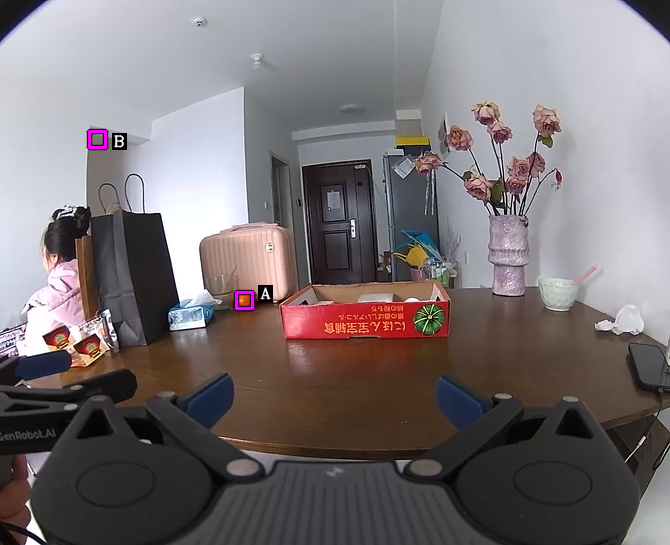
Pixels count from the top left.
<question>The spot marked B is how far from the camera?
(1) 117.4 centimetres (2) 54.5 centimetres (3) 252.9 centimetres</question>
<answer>(3) 252.9 centimetres</answer>
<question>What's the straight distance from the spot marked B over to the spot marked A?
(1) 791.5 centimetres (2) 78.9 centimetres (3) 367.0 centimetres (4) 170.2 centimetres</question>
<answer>(3) 367.0 centimetres</answer>
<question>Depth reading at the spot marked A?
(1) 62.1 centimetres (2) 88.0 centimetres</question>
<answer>(2) 88.0 centimetres</answer>
